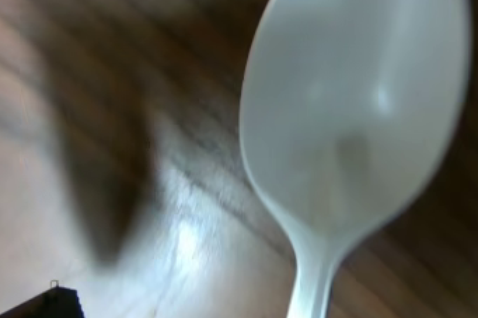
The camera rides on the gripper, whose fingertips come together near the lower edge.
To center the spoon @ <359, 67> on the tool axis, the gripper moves 1.3 cm to the right and 4.9 cm up.
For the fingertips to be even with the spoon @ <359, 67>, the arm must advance 1.2 cm.
